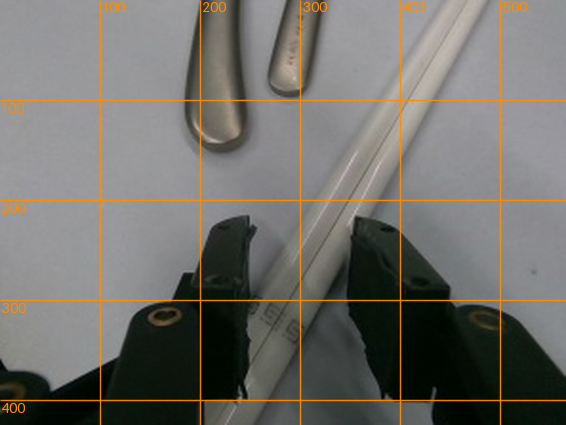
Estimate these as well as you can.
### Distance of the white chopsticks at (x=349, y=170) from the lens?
4.7 inches

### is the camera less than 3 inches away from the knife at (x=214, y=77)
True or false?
false

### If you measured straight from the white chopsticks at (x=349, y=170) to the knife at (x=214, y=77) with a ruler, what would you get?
1.9 inches

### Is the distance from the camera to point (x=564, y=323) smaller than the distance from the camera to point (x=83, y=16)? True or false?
true

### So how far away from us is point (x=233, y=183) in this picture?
4.7 inches

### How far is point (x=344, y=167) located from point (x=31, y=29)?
4.4 inches

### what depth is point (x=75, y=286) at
4.2 inches

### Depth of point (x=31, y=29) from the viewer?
5.2 inches

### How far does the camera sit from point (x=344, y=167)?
4.7 inches

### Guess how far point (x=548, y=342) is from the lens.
4.3 inches

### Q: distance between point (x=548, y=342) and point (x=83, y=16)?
6.6 inches

